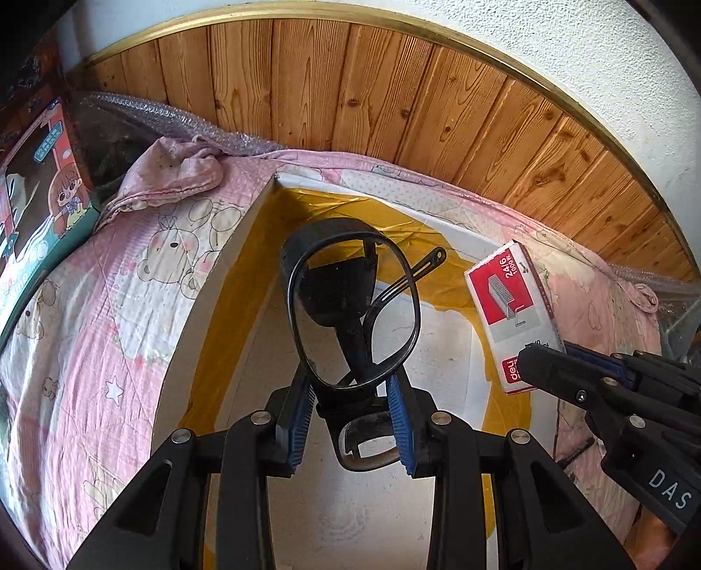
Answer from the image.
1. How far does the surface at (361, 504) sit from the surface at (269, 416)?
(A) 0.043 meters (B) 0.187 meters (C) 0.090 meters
(B)
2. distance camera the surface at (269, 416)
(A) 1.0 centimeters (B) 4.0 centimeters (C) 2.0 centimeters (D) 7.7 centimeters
(D)
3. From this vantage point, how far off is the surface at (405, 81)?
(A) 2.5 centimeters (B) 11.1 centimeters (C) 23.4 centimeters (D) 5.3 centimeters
(C)
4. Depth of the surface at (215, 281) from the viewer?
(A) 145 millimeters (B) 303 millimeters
(A)
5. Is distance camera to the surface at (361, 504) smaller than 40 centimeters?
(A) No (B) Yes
(B)
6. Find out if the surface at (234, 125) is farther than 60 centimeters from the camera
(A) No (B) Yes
(A)
